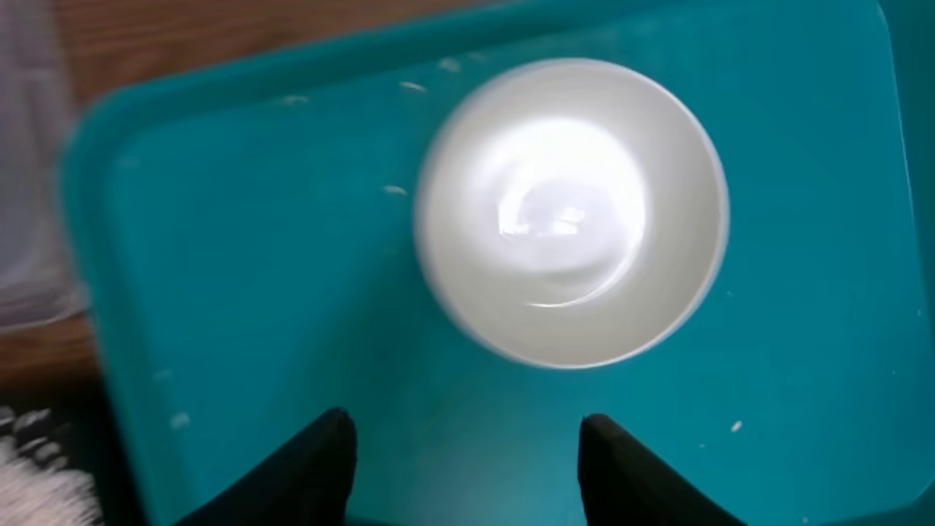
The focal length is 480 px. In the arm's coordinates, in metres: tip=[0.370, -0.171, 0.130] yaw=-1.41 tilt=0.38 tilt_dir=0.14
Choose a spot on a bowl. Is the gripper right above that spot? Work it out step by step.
Bowl: pixel (573, 214)
Spot straight below the gripper: (464, 318)
Gap right in the picture ≈ 0.049 m
Gap up in the picture ≈ 0.048 m
Picture right, in the arm's axes = (cos(yaw), sin(yaw)) = (cos(-1.41), sin(-1.41)) = (0.160, -0.987)
Picture up, in the arm's axes = (-sin(yaw), cos(yaw)) = (0.987, 0.160)
Move = gap right × picture right + gap up × picture up = 0.049 × (0.160, -0.987) + 0.048 × (0.987, 0.160) = (0.055, -0.041) m
Goal = tip + move = (0.370, -0.171) + (0.055, -0.041) = (0.425, -0.212) m
Distance to move = √(0.055² + (-0.041)²) = 0.069 m
Lined up (within 0.02 m)? 0.069 ≥ 0.02, so no
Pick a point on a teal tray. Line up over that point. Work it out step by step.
Teal tray: pixel (241, 162)
Spot straight below the gripper: (464, 318)
Gap right in the picture ≈ -0.104 m
Gap up in the picture ≈ 0.070 m
Picture right, in the arm's axes = (cos(yaw), sin(yaw)) = (cos(-1.41), sin(-1.41)) = (0.160, -0.987)
Picture up, in the arm's axes = (-sin(yaw), cos(yaw)) = (0.987, 0.160)
Move = gap right × picture right + gap up × picture up = -0.104 × (0.160, -0.987) + 0.070 × (0.987, 0.160) = (0.052, 0.114) m
Goal = tip + move = (0.370, -0.171) + (0.052, 0.114) = (0.422, -0.057) m
Distance to move = √(0.052² + 0.114²) = 0.125 m
Lined up to begin with (within 0.02 m)? 0.125 ≥ 0.02, so no
